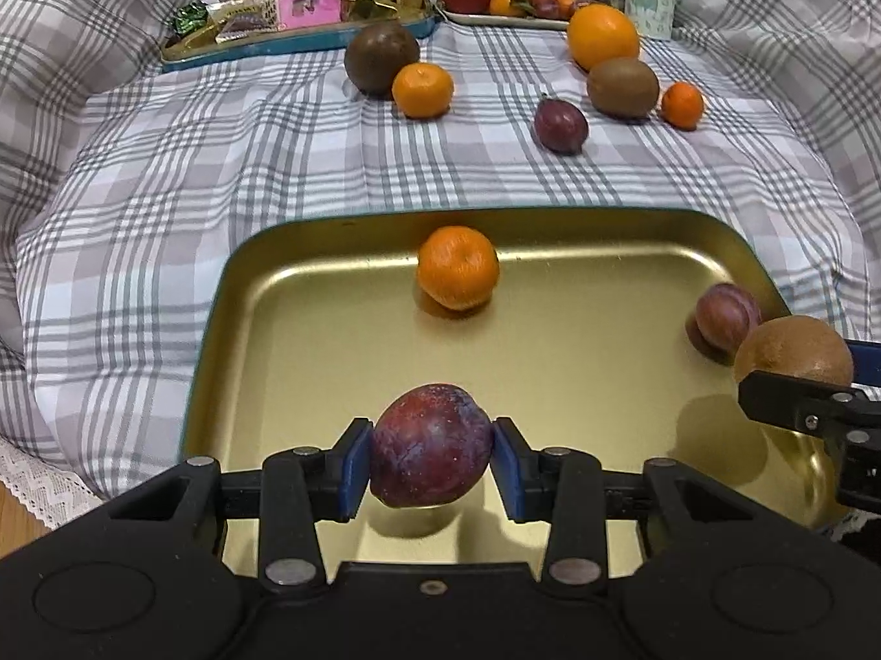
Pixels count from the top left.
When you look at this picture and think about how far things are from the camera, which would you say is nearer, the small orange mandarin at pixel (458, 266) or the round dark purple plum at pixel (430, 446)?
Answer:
The round dark purple plum.
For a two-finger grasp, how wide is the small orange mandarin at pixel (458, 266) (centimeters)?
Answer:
Roughly 4.3 cm.
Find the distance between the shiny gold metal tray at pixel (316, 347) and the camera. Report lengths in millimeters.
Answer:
Roughly 245 mm.
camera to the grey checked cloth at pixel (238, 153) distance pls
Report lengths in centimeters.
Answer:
Roughly 31.5 cm.
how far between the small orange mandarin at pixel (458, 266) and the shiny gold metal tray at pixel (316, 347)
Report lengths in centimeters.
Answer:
Roughly 8.4 cm.
